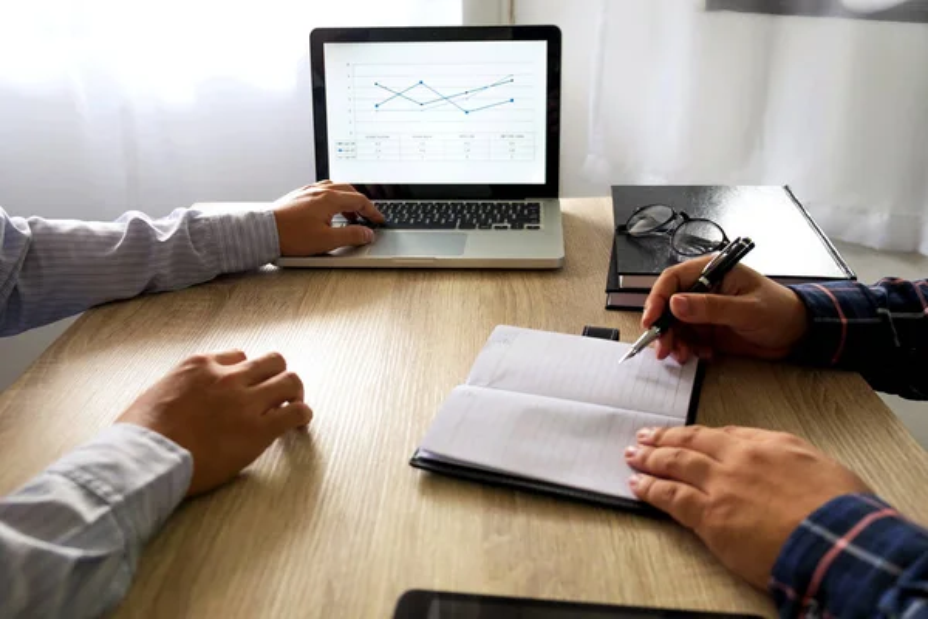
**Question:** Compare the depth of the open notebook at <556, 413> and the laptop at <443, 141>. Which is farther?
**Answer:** The laptop

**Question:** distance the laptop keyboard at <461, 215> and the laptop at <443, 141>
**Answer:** Approx. 10 cm

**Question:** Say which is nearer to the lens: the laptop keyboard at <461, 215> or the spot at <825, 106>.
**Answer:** The laptop keyboard at <461, 215>

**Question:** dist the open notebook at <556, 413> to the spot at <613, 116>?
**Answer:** Approx. 91 cm

